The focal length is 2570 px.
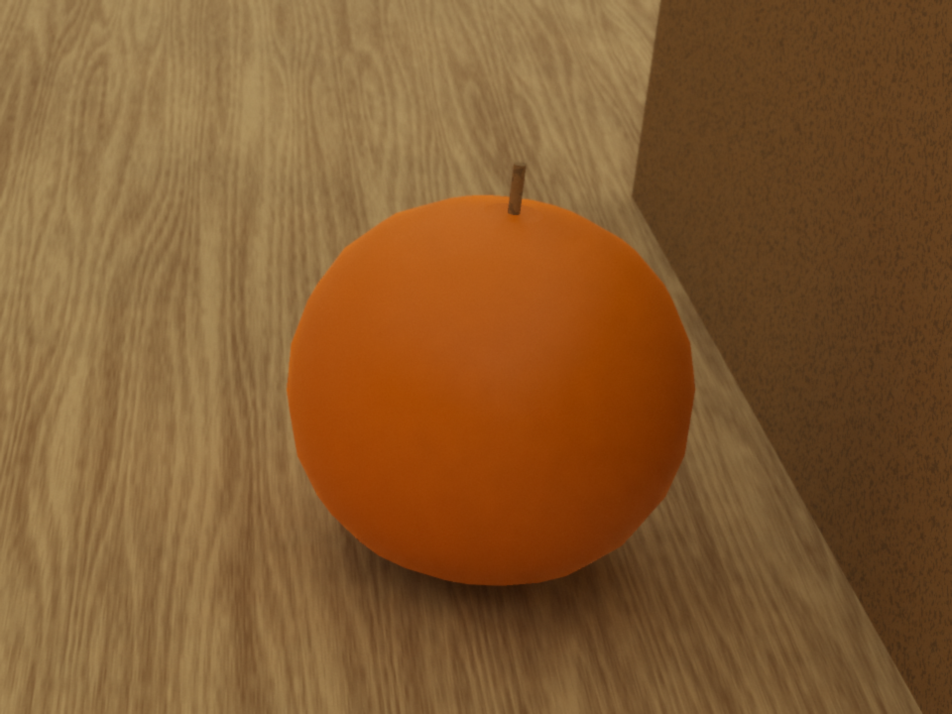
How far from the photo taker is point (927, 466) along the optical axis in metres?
0.500

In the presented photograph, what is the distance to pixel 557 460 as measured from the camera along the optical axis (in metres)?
0.483

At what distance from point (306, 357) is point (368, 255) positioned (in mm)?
23

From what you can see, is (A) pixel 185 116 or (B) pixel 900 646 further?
(A) pixel 185 116

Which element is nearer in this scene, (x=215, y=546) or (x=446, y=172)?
(x=215, y=546)

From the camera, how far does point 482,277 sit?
48.7 cm

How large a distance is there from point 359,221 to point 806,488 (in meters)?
0.193

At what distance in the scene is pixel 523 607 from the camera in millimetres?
516

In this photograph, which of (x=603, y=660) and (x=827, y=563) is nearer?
(x=603, y=660)

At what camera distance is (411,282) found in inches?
19.26

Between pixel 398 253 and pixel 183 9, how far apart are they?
44.4 cm

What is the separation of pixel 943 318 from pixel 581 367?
0.072m

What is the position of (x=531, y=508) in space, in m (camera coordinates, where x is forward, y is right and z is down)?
(0.486, 0.010, 0.029)

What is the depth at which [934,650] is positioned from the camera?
490 millimetres

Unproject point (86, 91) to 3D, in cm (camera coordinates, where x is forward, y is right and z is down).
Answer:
(81.0, -12.3, -8.4)

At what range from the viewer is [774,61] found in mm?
626

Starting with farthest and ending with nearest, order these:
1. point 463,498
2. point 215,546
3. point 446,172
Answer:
point 446,172, point 215,546, point 463,498

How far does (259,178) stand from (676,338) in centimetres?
27.0

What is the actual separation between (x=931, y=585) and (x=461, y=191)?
11.70 inches

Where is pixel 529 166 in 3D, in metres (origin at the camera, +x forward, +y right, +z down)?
(0.792, 0.016, -0.059)

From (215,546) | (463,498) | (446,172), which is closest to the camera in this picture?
(463,498)

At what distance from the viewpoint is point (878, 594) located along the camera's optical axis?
52.5 cm

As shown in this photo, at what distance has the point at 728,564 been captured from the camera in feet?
1.789
